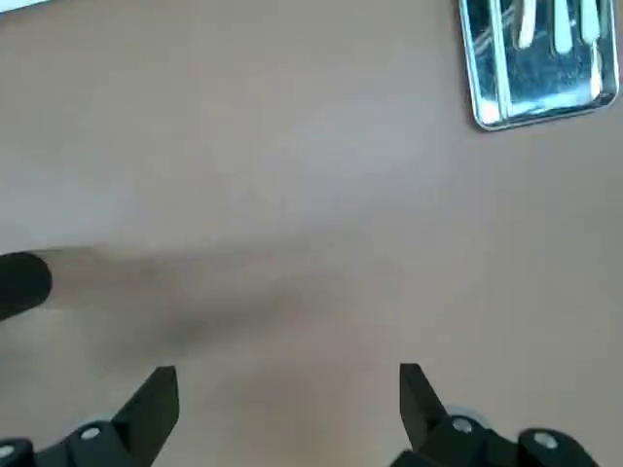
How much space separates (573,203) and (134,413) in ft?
2.119

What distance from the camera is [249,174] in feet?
1.898

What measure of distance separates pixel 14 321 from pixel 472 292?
29.42 inches

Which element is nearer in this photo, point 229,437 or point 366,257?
point 366,257

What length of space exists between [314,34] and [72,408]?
722mm

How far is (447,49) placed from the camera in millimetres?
547

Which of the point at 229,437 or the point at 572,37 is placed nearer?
the point at 572,37

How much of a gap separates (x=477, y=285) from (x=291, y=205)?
31.4 cm

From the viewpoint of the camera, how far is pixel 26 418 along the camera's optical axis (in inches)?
25.15

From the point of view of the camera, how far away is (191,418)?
628mm

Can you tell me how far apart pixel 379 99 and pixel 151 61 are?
0.347m

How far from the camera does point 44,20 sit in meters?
0.563

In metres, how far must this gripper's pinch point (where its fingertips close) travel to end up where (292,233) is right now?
0.435

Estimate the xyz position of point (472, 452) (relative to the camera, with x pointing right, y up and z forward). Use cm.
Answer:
(3.7, -5.0, 8.6)

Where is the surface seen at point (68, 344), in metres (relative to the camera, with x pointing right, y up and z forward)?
(-0.406, -0.183, 0.621)

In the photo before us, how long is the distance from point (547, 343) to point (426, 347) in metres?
0.190

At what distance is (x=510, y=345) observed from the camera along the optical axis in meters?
0.593

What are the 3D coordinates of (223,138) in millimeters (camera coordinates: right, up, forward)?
(-136, 147, 574)

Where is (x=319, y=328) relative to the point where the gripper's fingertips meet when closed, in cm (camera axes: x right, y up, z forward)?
(2.0, -9.4, 44.6)

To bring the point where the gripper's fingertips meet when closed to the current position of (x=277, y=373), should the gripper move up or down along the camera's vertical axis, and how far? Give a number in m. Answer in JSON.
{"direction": "down", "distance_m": 0.170}

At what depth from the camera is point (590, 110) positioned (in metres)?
0.546

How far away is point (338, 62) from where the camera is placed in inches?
21.84

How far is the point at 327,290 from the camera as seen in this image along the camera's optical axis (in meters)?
0.594

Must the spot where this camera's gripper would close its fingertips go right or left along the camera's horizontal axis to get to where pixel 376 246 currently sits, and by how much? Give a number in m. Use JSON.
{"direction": "right", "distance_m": 0.107}
